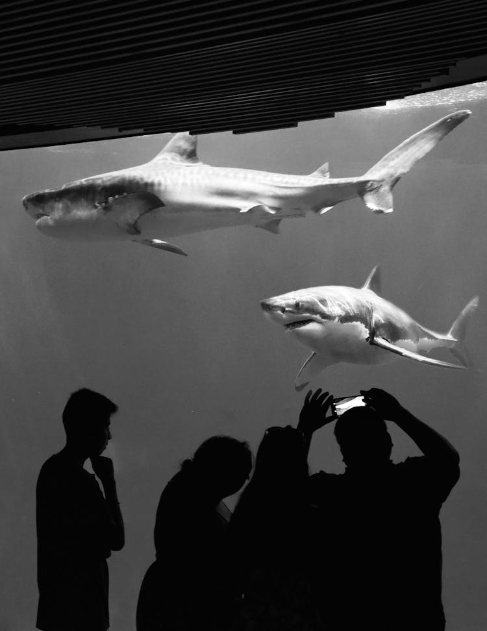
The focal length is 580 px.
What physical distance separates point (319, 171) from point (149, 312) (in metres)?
21.6

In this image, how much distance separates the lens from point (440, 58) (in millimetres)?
3119

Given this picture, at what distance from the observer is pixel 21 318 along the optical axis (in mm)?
24172

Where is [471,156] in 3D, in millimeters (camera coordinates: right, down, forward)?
(8972, -6259, 22781)

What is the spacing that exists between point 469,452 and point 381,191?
81.7 ft

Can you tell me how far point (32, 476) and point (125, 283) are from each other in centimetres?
1031

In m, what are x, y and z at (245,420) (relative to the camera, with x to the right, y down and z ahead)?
(0.11, 5.09, 28.05)

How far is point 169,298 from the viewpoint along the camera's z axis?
26641mm

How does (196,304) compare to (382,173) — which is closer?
(382,173)

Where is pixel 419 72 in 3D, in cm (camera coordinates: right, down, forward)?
(100, -139, 330)

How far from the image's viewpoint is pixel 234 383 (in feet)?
89.5

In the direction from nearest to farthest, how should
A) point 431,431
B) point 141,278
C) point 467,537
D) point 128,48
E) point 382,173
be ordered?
point 431,431
point 128,48
point 382,173
point 467,537
point 141,278

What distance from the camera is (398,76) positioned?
3.39 metres

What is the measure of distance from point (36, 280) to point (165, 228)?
70.8 feet

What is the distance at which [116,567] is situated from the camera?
56.4 feet

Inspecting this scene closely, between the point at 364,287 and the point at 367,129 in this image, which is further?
the point at 367,129

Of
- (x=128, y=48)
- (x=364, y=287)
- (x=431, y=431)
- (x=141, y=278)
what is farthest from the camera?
(x=141, y=278)

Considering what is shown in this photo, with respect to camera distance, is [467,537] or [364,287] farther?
[467,537]

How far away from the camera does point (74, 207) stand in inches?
176

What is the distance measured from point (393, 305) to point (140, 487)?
16461 mm

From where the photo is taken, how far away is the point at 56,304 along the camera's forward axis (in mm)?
24609

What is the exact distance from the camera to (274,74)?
3.38 metres

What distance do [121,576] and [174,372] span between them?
9.93 metres
